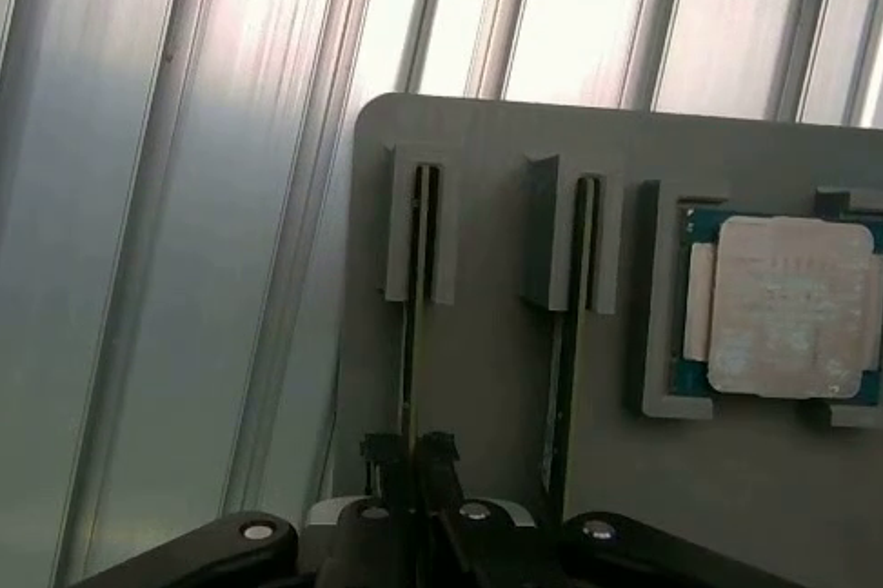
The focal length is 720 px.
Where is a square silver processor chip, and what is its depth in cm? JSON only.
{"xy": [796, 278], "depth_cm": 16.9}
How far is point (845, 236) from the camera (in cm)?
16.9
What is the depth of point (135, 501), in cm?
18.5
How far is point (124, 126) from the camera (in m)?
0.184
